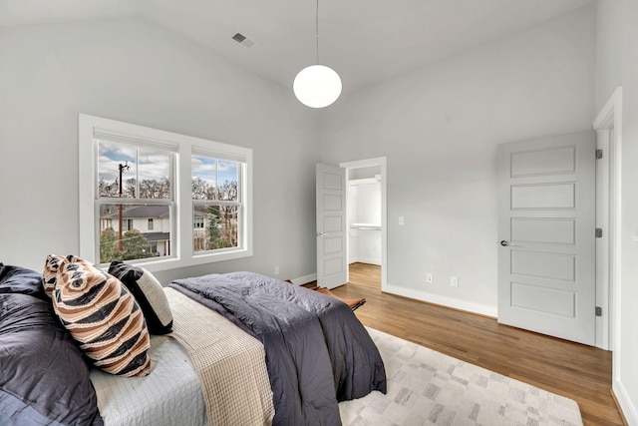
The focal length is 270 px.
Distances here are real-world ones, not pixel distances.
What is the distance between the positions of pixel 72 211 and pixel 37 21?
154 centimetres

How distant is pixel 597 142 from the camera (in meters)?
2.44

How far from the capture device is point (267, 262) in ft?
12.8

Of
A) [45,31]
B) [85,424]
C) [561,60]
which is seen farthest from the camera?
[561,60]

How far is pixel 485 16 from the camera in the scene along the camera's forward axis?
2.63m

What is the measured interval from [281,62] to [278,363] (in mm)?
3438

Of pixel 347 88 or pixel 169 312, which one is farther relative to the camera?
pixel 347 88

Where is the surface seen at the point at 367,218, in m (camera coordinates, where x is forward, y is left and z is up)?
(6.35, -1.15, -0.14)

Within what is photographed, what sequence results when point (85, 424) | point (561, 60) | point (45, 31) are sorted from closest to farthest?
point (85, 424) < point (45, 31) < point (561, 60)

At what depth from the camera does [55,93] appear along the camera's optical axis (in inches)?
88.6

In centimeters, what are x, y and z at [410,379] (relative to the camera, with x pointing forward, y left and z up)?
(196, -67, -122)

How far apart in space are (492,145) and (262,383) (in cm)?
328

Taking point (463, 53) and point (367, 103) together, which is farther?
point (367, 103)

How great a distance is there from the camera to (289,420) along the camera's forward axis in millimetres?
1287

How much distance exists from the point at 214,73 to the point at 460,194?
3.38m

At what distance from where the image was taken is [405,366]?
2113 mm

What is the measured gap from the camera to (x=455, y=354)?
2307mm

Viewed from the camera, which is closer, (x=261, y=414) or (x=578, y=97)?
(x=261, y=414)

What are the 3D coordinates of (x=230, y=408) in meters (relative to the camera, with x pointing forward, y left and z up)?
(1.17, 0.39, -0.86)

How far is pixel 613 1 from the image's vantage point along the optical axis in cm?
197

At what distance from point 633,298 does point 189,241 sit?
3695 mm

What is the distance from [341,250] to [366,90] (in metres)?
2.58

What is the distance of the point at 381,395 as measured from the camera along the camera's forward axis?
5.91ft
